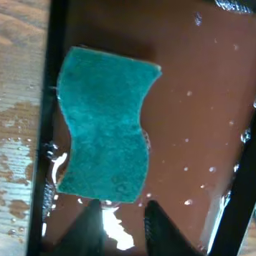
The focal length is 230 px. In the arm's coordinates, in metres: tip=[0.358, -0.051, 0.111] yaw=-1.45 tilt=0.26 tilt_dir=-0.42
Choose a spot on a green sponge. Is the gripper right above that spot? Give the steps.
Green sponge: pixel (107, 132)
Where the gripper would land: (107, 146)
Offset right in the picture: about -0.001 m
Offset up in the picture: about 0.010 m
Picture right, in the arm's axes = (cos(yaw), sin(yaw)) = (cos(-1.45), sin(-1.45)) = (0.121, -0.993)
Picture up, in the arm's axes = (-sin(yaw), cos(yaw)) = (0.993, 0.121)
Move = offset right * picture right + offset up * picture up = -0.001 * (0.121, -0.993) + 0.010 * (0.993, 0.121) = (0.010, 0.002) m
New position = tip + move = (0.358, -0.051) + (0.010, 0.002) = (0.368, -0.049) m
Distance to move = sqrt(0.010^2 + 0.002^2) = 0.010 m
Lined up (within 0.02 m)? 0.010 < 0.02, so yes
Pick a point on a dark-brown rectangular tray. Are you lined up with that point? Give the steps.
Dark-brown rectangular tray: pixel (201, 107)
Where the gripper would land: (107, 146)
Offset right in the picture: about 0.085 m
Offset up in the picture: about 0.026 m
Picture right, in the arm's axes = (cos(yaw), sin(yaw)) = (cos(-1.45), sin(-1.45)) = (0.121, -0.993)
Picture up, in the arm's axes = (-sin(yaw), cos(yaw)) = (0.993, 0.121)
Move = offset right * picture right + offset up * picture up = 0.085 * (0.121, -0.993) + 0.026 * (0.993, 0.121) = (0.036, -0.081) m
New position = tip + move = (0.358, -0.051) + (0.036, -0.081) = (0.394, -0.132) m
Distance to move = sqrt(0.036^2 + (-0.081)^2) = 0.089 m
Lined up (within 0.02 m)? 0.089 >= 0.02, so no
